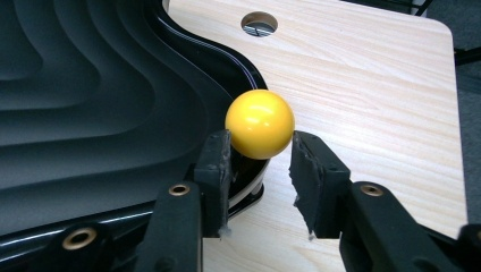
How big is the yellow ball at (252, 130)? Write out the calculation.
Real size ≈ 3.5 cm
Endpoints: (235, 148), (284, 99)
Size in the image = √((284 - 235)² + (148 - 99)²) = 69 px
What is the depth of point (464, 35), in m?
1.231
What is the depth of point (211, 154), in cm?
8.4
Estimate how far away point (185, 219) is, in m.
0.058
